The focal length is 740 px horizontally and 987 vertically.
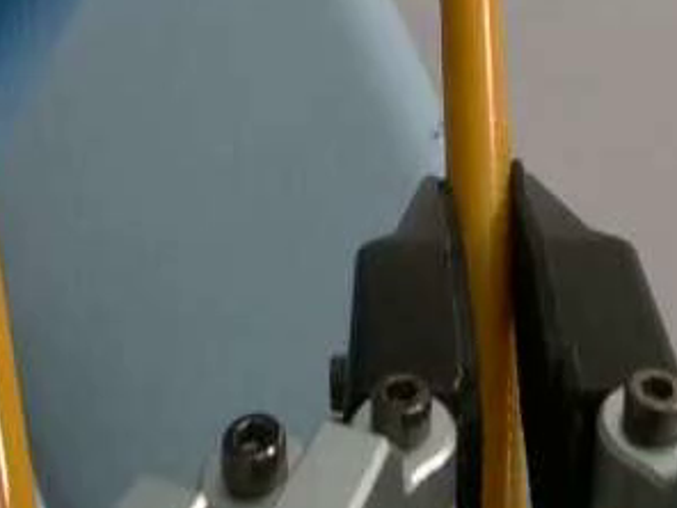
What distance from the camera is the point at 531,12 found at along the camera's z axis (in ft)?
2.163

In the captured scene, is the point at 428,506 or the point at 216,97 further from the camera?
the point at 216,97

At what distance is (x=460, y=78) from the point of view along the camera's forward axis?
0.132m

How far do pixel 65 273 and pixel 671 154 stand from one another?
0.525m

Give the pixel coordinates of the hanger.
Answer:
(474, 28)

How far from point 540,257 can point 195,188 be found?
21.26 inches

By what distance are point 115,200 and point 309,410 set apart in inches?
8.61

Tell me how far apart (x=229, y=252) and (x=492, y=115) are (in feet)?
1.625

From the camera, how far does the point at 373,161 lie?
0.587m

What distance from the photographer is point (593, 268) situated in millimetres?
104

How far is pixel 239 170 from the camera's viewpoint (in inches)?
24.23

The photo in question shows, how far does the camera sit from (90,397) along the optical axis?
63.9cm

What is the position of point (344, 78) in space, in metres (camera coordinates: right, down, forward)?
(0.006, -0.106, 0.601)

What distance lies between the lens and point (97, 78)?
65.9cm

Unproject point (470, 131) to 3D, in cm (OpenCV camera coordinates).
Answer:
(2.3, -1.6, 12.9)

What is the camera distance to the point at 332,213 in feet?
1.935

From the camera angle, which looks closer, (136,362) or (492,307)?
(492,307)

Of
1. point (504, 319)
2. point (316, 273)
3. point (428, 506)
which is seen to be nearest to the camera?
point (428, 506)
